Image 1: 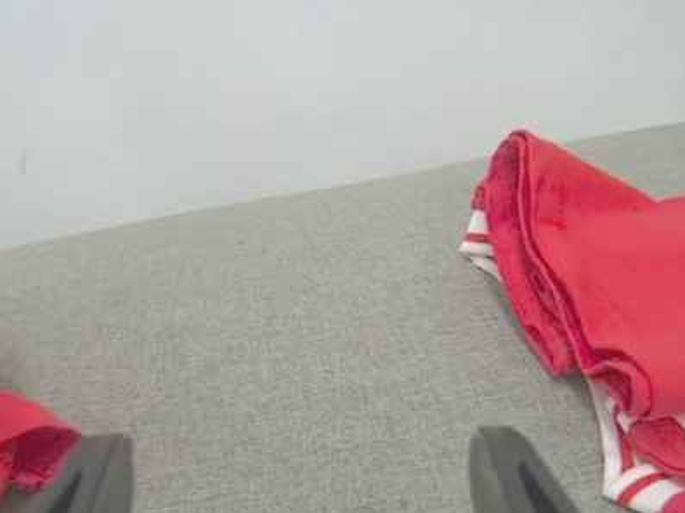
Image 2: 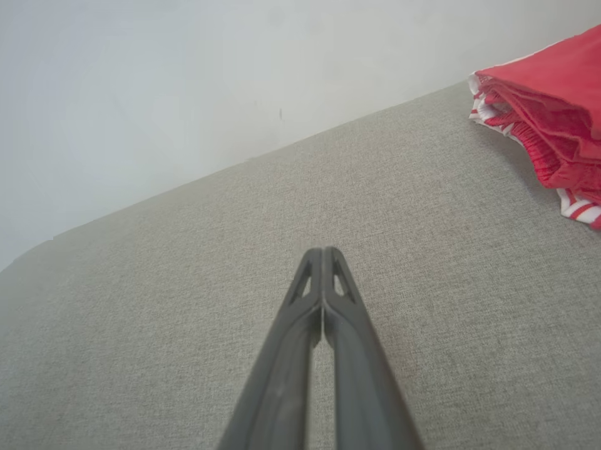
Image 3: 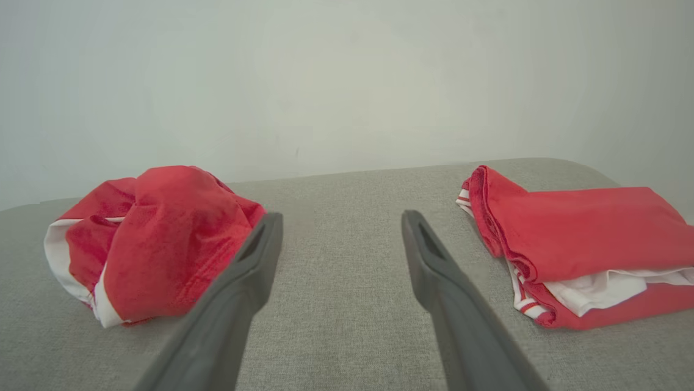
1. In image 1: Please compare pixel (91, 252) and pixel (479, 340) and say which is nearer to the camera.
Pixel (479, 340).
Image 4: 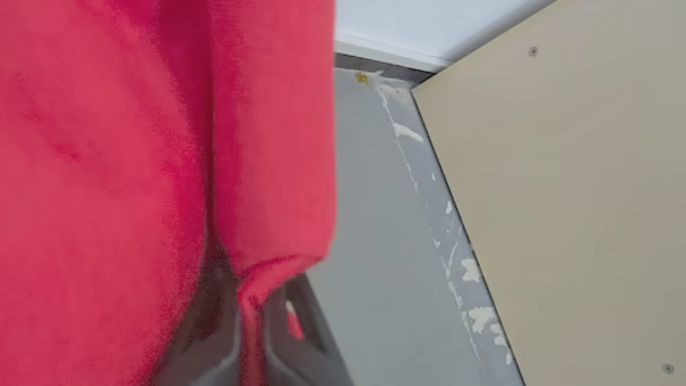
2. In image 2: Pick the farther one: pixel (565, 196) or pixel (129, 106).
Pixel (129, 106).
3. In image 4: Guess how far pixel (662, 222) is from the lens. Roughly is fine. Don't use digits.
Seventy centimetres.
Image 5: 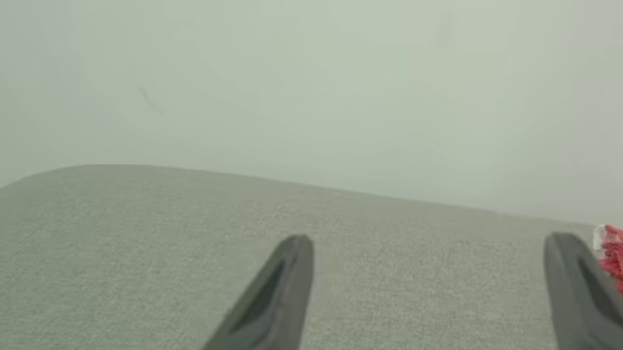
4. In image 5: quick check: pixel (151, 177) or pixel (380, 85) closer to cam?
Pixel (151, 177).
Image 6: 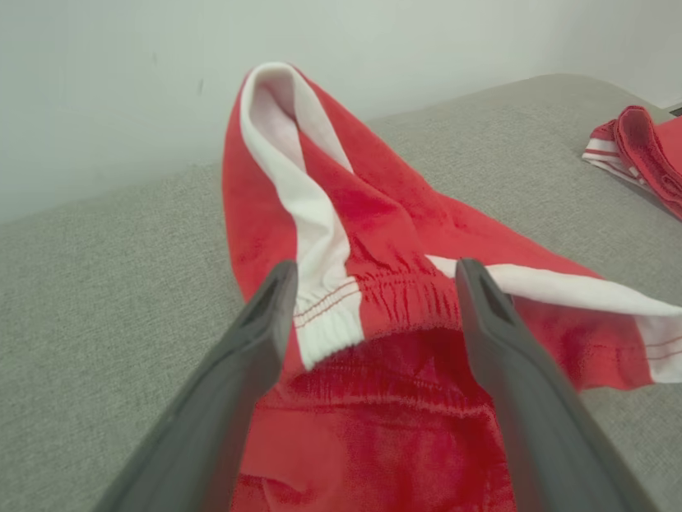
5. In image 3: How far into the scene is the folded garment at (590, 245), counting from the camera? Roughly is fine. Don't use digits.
Twenty-two centimetres.
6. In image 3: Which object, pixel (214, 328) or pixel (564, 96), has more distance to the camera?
Pixel (564, 96).
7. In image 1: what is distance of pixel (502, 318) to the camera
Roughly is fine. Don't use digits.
Thirty centimetres.
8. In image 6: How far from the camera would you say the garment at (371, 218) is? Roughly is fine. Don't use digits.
Fourteen centimetres.
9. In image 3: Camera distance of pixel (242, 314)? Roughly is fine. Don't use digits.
Seven centimetres.
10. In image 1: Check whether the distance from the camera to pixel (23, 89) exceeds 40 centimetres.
Yep.
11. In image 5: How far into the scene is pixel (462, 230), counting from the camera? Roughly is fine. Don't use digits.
Forty-four centimetres.
